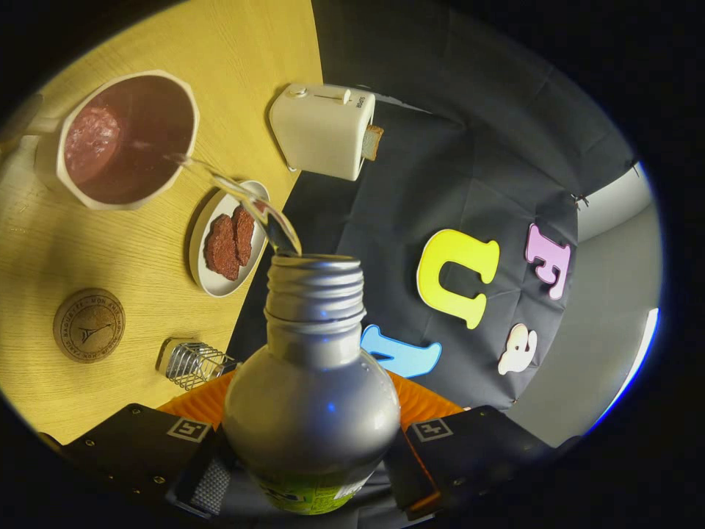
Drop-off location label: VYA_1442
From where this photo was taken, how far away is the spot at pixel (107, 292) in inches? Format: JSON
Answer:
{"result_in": 5.5}
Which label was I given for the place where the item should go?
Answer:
The drop-off location label is VYA_1442.
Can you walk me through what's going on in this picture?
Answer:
A gripper holds a silver bottle with a threaded neck, and a stream of clear liquid runs between it and a pinkish container on a light wooden table. Also on the table are a white toaster with bread in it, a dish of reddish-brown pieces that look like meat, a round coaster and a small grater. To the right, colourful letter shapes lie on a black cloth.
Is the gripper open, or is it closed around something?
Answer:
Closed around a silver bottle
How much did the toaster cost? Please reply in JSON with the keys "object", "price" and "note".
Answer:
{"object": "toaster", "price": null, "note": "The price can't be told from a photo."}
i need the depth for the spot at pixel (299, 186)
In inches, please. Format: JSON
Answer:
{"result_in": 26.9}
